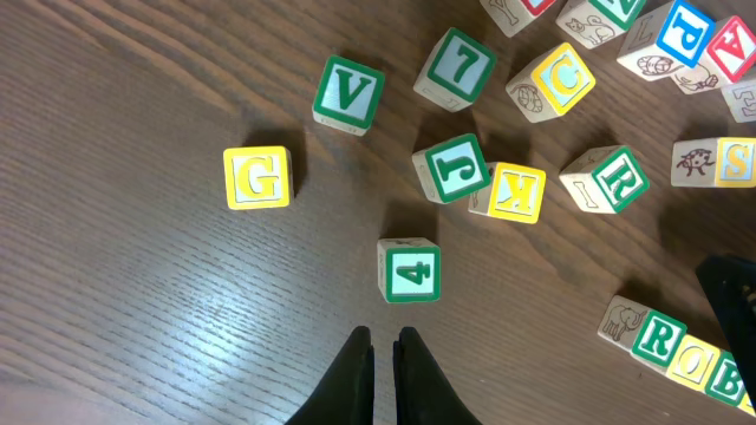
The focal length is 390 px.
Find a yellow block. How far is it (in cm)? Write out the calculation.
Location: (697, 355)
Opposite edges: (683, 383), (704, 342)
Apparent size = sqrt((704 - 683)^2 + (383 - 342)^2) = 46 px
Physical size ≈ 2.9 cm
Distance = focal length * physical size / apparent size = 390 * 2.9 / 46 = 24.6 cm
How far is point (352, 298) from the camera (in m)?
0.234
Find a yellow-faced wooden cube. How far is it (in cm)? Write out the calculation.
Location: (255, 165)
Opposite edges: (226, 179), (289, 176)
Apparent size = sqrt((289 - 226)^2 + (179 - 176)^2) = 63 px
Physical size ≈ 3.1 cm
Distance = focal length * physical size / apparent size = 390 * 3.1 / 63 = 19.2 cm
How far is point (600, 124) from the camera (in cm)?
24.7
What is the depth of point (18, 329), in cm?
20.8
